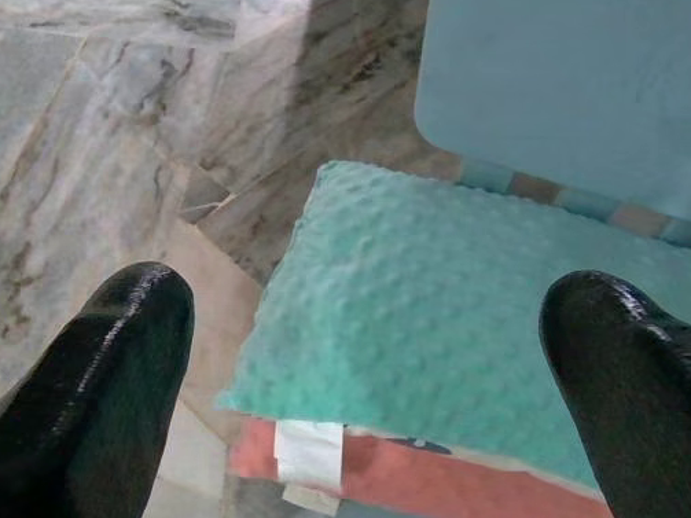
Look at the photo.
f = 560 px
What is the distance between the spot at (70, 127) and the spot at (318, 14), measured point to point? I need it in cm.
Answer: ~65 centimeters.
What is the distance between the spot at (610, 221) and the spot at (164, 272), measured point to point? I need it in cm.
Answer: ~49 centimeters.
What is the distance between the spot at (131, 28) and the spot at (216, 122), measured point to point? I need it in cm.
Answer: ~37 centimeters.
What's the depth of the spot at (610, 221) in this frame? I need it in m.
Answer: ~0.51 meters.
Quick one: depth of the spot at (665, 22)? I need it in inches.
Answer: ~15 inches.
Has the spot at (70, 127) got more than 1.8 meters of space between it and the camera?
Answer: No.
